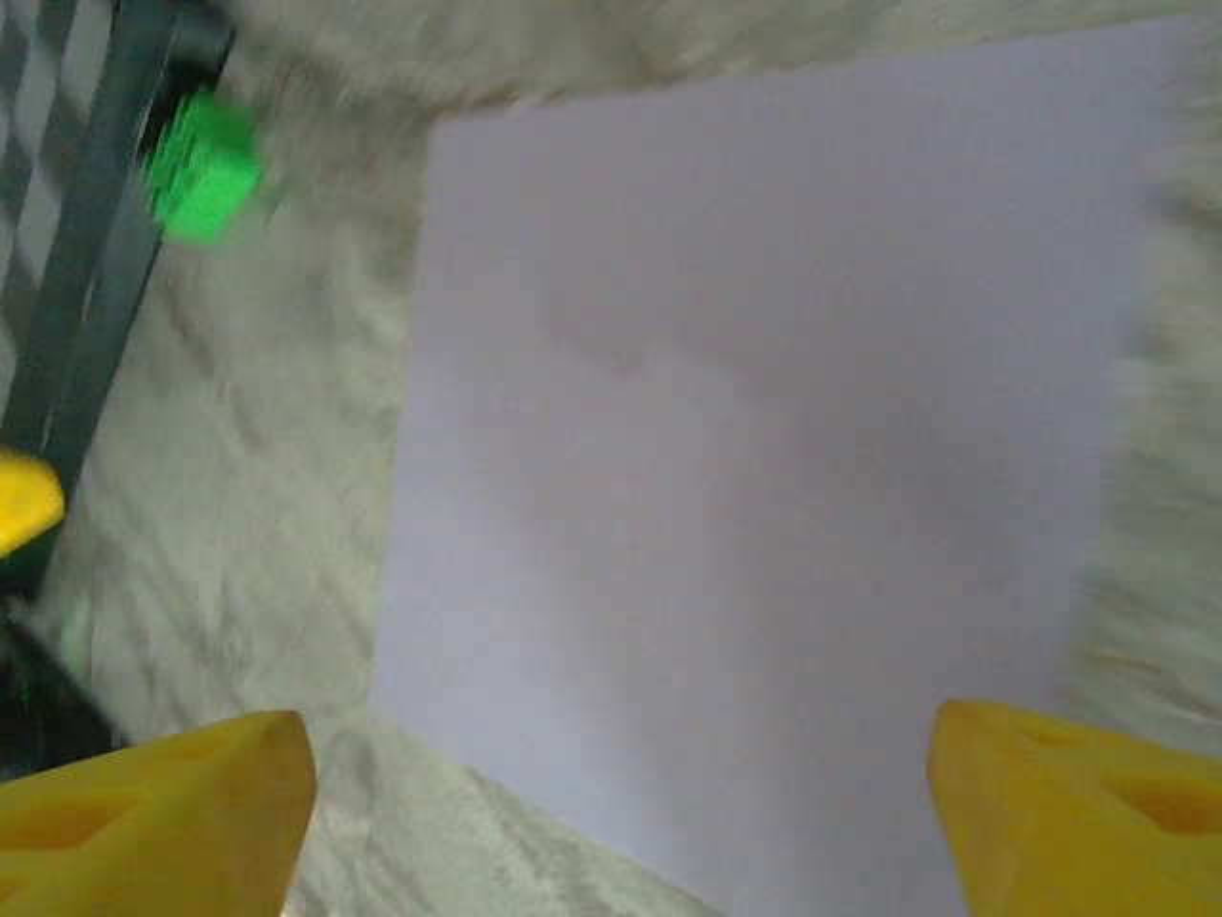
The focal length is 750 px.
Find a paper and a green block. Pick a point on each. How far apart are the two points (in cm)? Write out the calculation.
Paper: pixel (760, 405), depth: about 17.2 cm
Green block: pixel (201, 170), depth: about 28.7 cm
Offset in the image plane: about 21.8 cm
Depth offset = 28.7 - 17.2 = 11.5 cm
Straight-line distance = sqrt(offset in the image plane^2 + depth offset^2) = sqrt(21.8^2 + 11.5^2) = 24.6 cm
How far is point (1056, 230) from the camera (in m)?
0.138
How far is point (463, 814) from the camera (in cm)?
22.8
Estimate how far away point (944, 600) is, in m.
0.149
